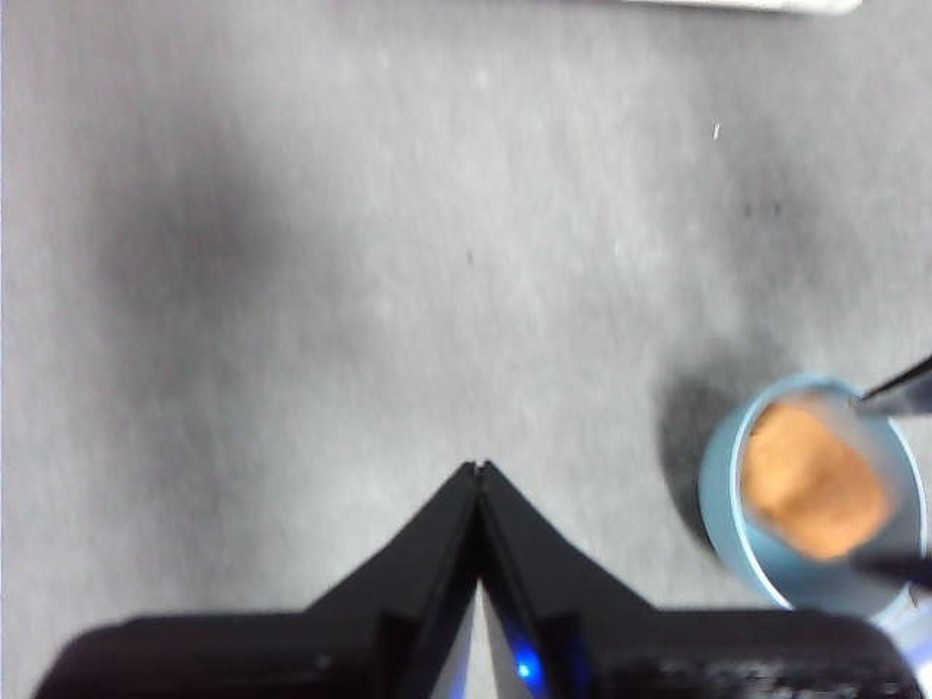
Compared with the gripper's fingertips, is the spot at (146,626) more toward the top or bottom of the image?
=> Bottom
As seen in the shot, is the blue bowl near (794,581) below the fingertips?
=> Yes
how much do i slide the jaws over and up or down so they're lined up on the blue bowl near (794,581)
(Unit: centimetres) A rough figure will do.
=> 16 to the right, 16 down
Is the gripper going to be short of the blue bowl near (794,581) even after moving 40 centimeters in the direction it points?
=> No
